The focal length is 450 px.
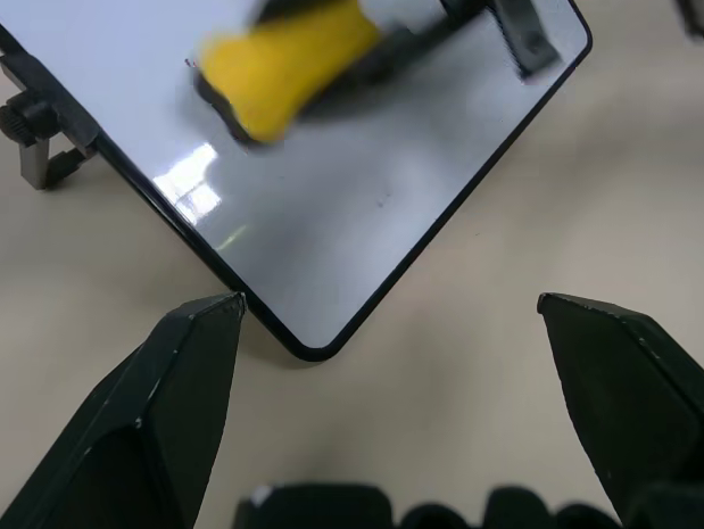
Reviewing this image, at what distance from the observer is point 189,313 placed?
0.269 ft

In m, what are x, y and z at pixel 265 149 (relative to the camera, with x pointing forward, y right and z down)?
(0.158, -0.030, -0.040)

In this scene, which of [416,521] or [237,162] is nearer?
[416,521]

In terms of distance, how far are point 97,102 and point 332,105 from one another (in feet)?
0.262

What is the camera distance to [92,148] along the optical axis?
13.3 centimetres

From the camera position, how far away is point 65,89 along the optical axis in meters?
0.127

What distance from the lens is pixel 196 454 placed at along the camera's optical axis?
73 mm

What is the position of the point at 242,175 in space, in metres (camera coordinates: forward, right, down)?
(0.153, -0.037, -0.030)

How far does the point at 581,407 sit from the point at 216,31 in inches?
6.18

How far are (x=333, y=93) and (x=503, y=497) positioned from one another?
15.2 cm

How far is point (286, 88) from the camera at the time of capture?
0.495ft

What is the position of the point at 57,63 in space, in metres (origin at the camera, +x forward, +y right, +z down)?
(0.134, -0.088, -0.061)

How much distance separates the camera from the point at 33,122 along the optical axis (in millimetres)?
122

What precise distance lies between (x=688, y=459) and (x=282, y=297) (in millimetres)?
116

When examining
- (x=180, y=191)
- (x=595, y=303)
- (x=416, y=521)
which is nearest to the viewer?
(x=416, y=521)

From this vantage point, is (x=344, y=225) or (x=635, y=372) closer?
(x=635, y=372)

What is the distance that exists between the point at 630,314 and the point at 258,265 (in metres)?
0.109

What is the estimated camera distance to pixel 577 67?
272 mm

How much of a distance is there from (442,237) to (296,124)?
3.31 inches

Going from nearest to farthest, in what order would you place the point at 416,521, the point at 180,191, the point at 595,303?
the point at 416,521 < the point at 595,303 < the point at 180,191

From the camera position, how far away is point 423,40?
18.5 cm

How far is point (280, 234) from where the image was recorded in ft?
0.512

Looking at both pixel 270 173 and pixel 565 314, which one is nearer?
pixel 565 314
